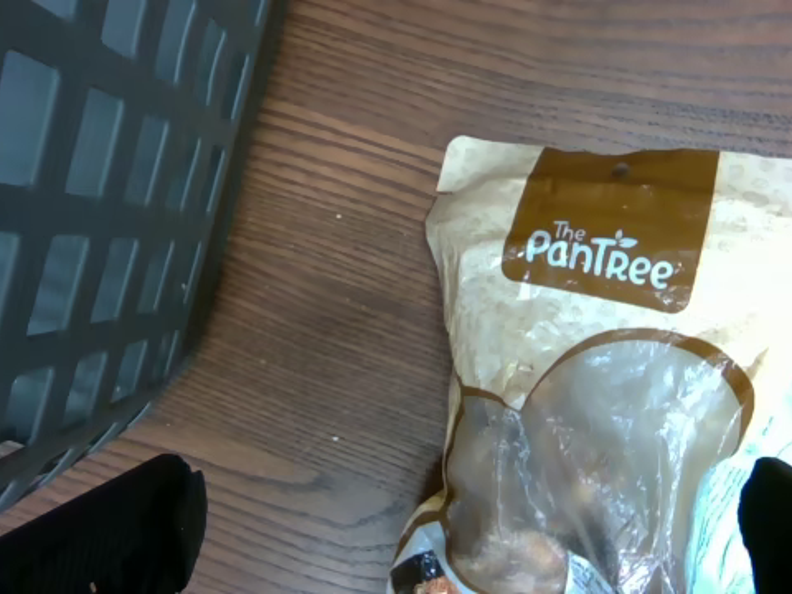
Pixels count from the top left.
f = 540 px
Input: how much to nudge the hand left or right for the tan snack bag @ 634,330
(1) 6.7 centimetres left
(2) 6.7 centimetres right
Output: 2
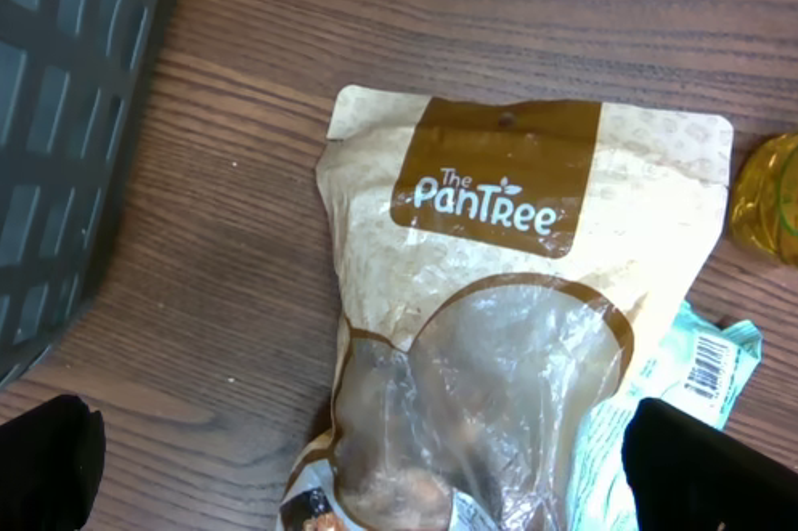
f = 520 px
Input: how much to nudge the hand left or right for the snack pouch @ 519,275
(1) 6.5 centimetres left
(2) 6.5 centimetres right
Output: 2
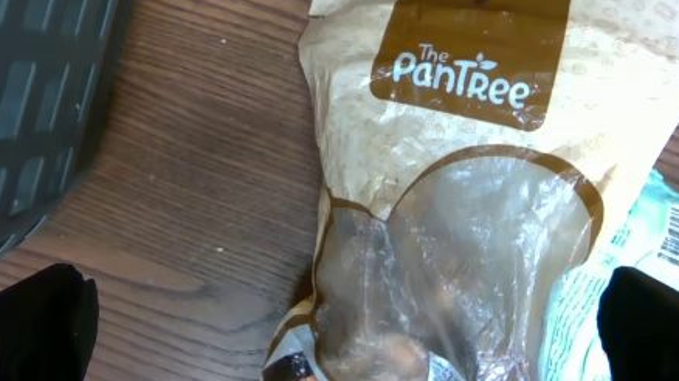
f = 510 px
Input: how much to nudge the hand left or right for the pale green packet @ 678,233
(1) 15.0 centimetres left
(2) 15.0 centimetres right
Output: 2
